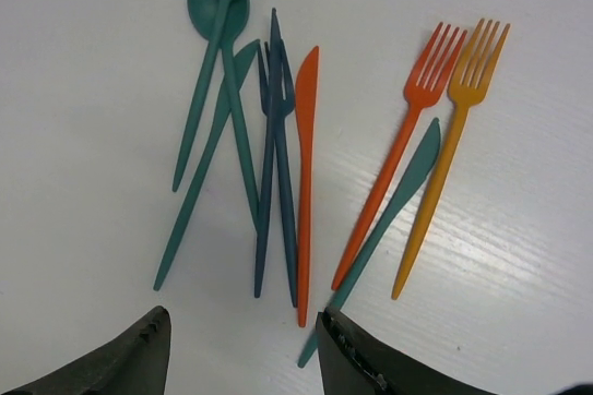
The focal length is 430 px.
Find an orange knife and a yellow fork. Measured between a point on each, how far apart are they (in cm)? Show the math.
Orange knife: at (307, 76), depth ~ 28.2 cm
Yellow fork: at (475, 68), depth ~ 26.2 cm
Offset across the image ~ 10.1 cm
Depth offset = 28.2 - 26.2 = 2.0 cm
Total distance = sqrt(offset across the image**2 + depth offset**2) = sqrt(10.1**2 + 2.0**2) = 10.3 cm
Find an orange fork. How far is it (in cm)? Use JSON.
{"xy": [429, 76], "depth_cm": 26.9}
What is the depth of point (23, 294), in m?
0.342
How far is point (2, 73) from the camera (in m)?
0.324
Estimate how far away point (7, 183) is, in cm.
33.4
